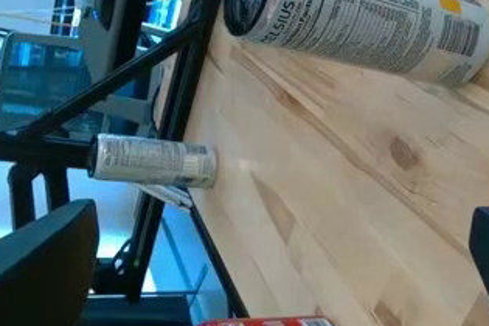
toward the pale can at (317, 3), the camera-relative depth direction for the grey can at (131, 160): closer
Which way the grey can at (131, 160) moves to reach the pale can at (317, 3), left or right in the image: right.
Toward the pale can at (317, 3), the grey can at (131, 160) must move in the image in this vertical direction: up.
